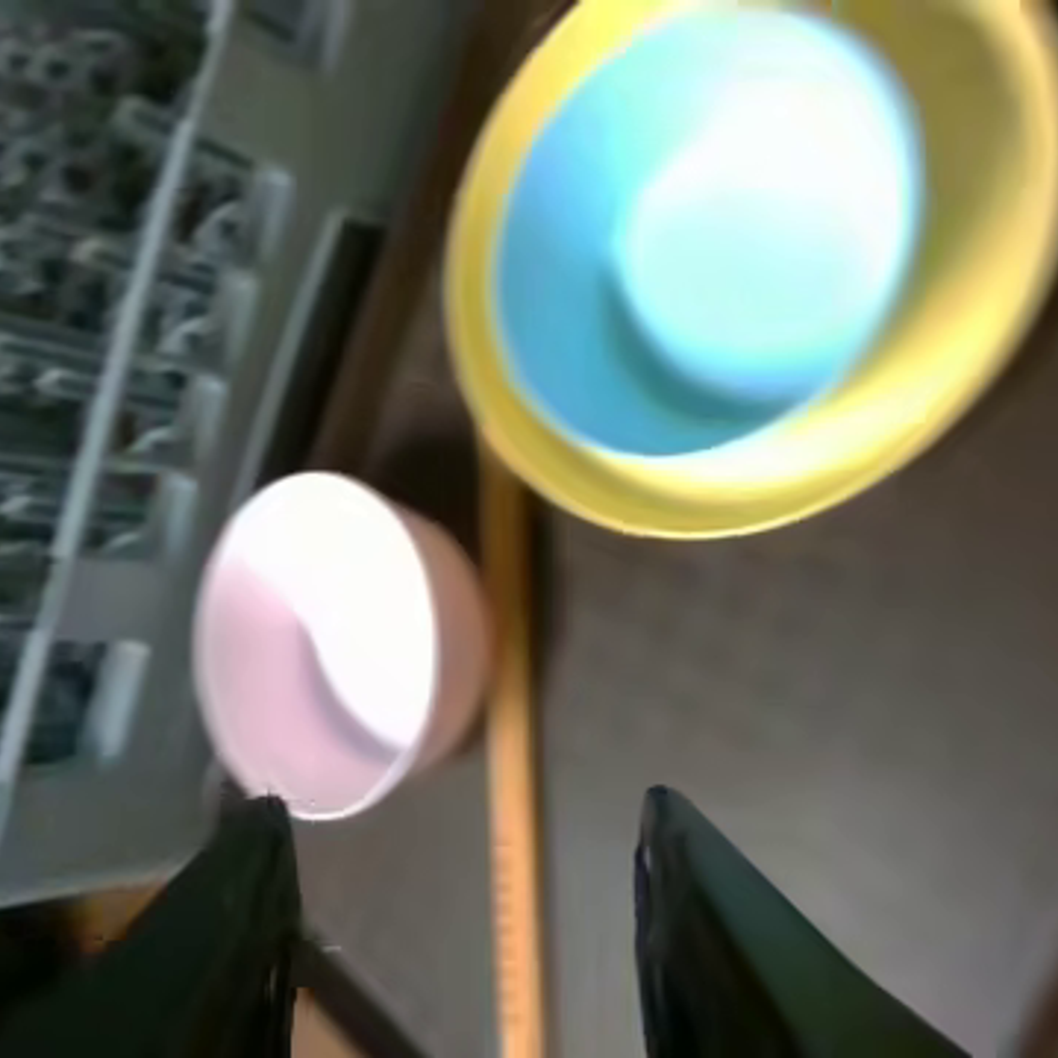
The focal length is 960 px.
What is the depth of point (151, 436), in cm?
34.9
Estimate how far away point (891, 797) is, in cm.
25.3
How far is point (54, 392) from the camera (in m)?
0.522
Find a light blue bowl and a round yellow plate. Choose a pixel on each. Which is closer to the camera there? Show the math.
Light blue bowl: pixel (721, 186), depth ≈ 28.7 cm
Round yellow plate: pixel (974, 54), depth ≈ 24.0 cm
Compare the depths: 24.0 < 28.7
Closer: round yellow plate
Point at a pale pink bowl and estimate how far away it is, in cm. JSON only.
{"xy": [342, 618], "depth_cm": 37.7}
